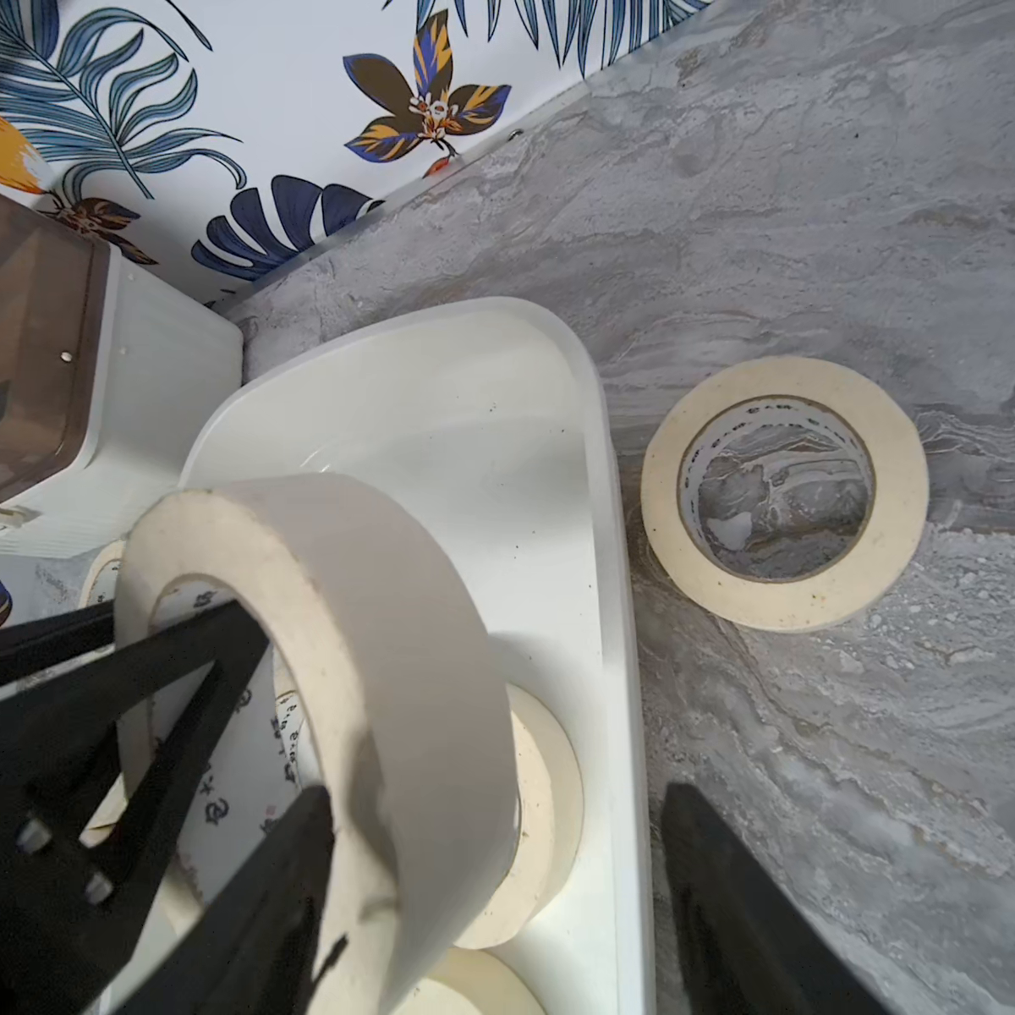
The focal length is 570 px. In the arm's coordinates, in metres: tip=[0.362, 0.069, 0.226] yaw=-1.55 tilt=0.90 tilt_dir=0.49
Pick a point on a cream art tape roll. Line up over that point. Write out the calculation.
Cream art tape roll: at (785, 389)
Going straight down, the gripper lands at: (727, 736)
Offset right in the picture: about 0.047 m
Offset up in the picture: about 0.141 m
Picture right, in the arm's axes = (cos(yaw), sin(yaw)) = (cos(-1.55), sin(-1.55)) = (0.021, -1.000)
Picture up, in the arm's axes = (-sin(yaw), cos(yaw)) = (1.000, 0.021)
Move = offset right * picture right + offset up * picture up = 0.047 * (0.021, -1.000) + 0.141 * (1.000, 0.021) = (0.142, -0.044) m
New position = tip + move = (0.362, 0.069) + (0.142, -0.044) = (0.504, 0.025) m
Distance to move = sqrt(0.142^2 + (-0.044)^2) = 0.149 m
Lined up already (within 0.02 m)? 0.149 >= 0.02, so no
